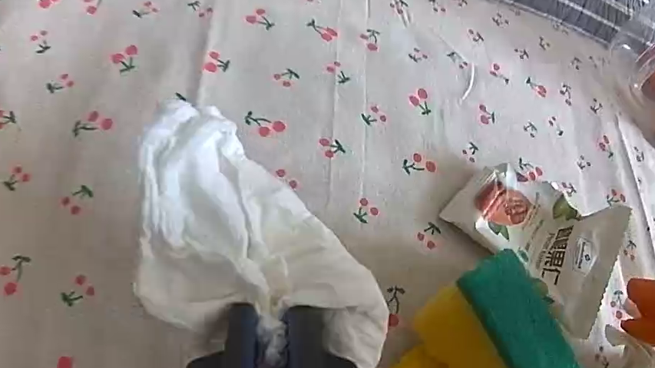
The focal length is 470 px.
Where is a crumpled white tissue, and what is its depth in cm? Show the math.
Position in the image: (229, 217)
Edges: (174, 326), (305, 206)
Span in the image = sqrt((305 - 174)^2 + (326 - 206)^2) = 178 px
Physical span: about 5.0 cm
Depth = focal length * physical span / span in the image = 470 * 5.0 / 178 = 13.2 cm
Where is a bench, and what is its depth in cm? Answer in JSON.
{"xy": [291, 25], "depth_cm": 24.8}
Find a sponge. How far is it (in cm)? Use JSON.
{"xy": [521, 348], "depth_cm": 14.3}
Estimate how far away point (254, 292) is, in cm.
12.0
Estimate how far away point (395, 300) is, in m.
0.194
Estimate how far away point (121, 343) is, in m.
0.163
